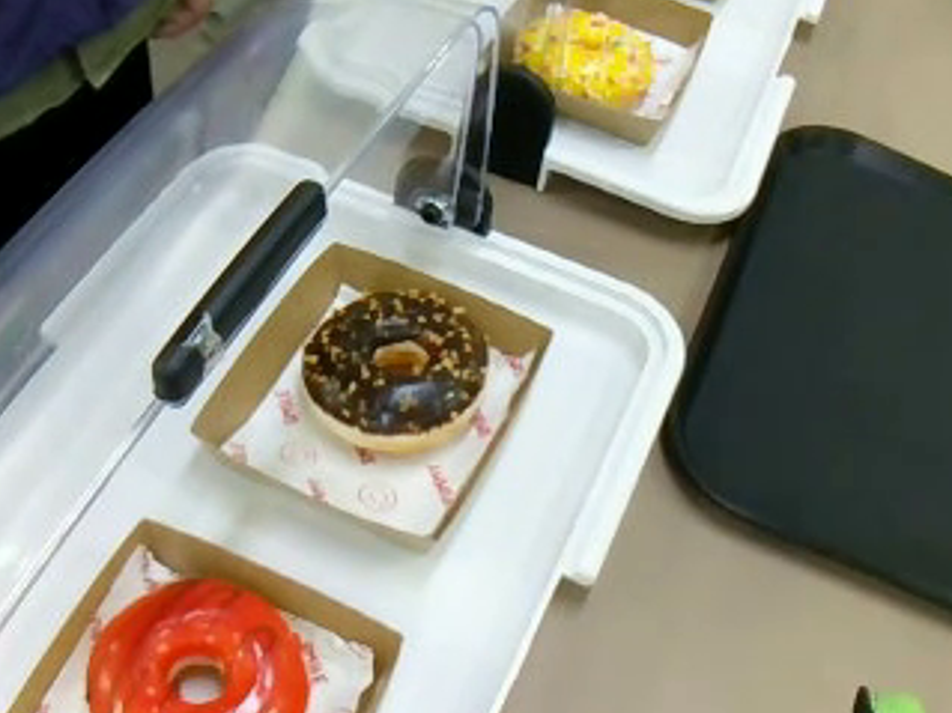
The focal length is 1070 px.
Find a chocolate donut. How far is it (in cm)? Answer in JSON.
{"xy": [395, 362], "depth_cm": 53.6}
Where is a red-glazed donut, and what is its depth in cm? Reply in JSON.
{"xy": [189, 624], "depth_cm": 43.1}
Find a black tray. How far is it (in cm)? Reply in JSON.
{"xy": [893, 407], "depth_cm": 59.2}
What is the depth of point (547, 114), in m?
0.625
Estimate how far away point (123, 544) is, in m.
0.460
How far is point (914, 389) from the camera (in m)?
0.602
